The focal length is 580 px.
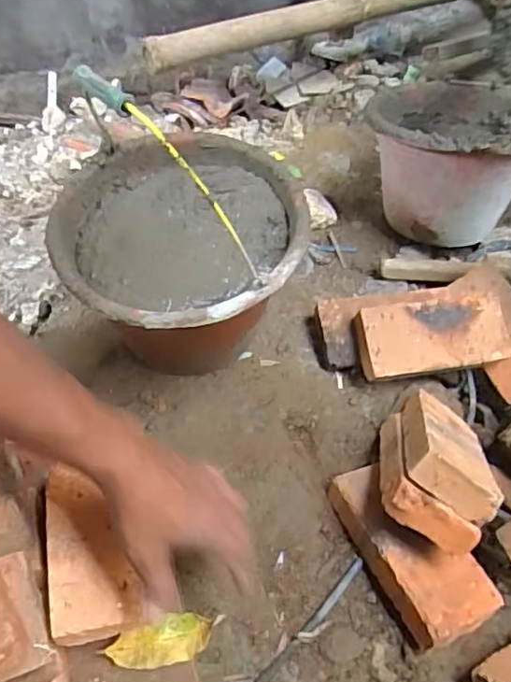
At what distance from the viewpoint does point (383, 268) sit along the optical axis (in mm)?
929

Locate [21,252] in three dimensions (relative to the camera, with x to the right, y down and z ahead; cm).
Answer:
(-37.8, -14.3, 95.2)

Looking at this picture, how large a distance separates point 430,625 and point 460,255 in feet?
2.039

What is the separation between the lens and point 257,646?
0.589 meters

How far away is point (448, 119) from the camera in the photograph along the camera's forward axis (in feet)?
3.340

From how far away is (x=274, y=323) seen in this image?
2.747 ft

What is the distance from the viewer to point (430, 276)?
919 mm

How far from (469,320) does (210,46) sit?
0.758m

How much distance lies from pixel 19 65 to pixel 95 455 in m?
1.147

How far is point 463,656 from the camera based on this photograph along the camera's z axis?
59.2 centimetres

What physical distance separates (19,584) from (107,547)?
3.03 inches

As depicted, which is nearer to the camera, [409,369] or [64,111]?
[409,369]

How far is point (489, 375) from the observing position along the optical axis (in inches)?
32.95

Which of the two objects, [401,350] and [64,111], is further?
[64,111]

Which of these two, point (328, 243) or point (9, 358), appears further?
point (328, 243)

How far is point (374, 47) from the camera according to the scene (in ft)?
4.865

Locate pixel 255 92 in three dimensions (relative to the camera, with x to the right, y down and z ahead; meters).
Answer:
(0.001, -0.583, 1.370)

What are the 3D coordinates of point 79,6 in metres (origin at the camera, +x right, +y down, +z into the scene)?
(-0.366, -0.699, 1.228)

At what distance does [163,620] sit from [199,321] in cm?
29.8

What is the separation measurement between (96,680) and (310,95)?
49.40 inches

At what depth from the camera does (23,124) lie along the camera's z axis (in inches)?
48.76

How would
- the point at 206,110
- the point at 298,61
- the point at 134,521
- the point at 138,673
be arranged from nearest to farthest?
1. the point at 134,521
2. the point at 138,673
3. the point at 206,110
4. the point at 298,61

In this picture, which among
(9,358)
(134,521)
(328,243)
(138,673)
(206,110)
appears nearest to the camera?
(9,358)
